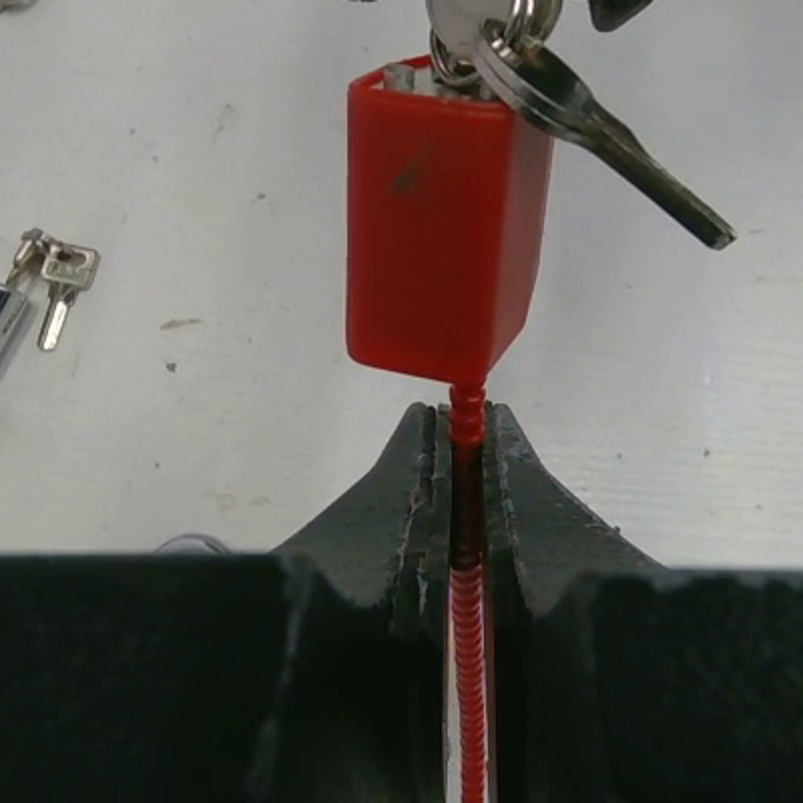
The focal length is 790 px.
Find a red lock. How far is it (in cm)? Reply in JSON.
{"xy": [448, 171], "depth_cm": 7.8}
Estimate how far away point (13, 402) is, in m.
0.28
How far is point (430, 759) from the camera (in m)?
0.07
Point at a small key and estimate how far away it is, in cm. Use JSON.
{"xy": [69, 270], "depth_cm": 29.5}
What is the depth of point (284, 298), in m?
0.29
